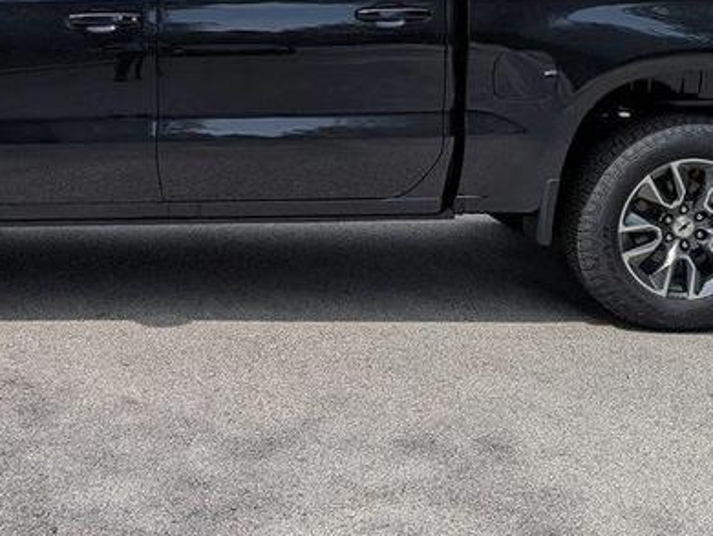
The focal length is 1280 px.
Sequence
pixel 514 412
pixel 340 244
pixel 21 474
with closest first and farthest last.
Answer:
pixel 21 474
pixel 514 412
pixel 340 244

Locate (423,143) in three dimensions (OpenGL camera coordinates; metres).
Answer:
(0.26, 0.50, -5.13)

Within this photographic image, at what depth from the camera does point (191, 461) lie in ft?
12.7

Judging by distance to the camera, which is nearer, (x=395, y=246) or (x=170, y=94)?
(x=170, y=94)

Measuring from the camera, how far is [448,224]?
23.5 feet

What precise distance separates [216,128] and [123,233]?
6.10 ft

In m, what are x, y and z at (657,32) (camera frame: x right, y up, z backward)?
(1.17, 0.93, -5.10)

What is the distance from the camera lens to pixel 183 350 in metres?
4.86

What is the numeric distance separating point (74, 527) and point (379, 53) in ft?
7.68

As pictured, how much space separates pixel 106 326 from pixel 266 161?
3.02 ft

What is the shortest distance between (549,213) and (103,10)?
1.97 metres

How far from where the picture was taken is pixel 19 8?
4.77 m

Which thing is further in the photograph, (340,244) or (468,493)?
(340,244)

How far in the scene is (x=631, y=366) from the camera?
16.2 feet

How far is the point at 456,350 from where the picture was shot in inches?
197

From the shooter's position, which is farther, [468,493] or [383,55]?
[383,55]

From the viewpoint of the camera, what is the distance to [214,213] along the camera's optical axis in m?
5.10

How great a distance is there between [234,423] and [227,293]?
1.51m

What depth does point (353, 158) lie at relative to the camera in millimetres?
5099

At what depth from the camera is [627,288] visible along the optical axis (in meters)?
5.27

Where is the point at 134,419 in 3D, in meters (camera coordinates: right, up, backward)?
(-0.72, -0.49, -4.17)

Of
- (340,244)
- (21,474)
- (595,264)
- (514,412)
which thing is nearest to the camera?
(21,474)

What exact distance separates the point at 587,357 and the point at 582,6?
1.35 metres
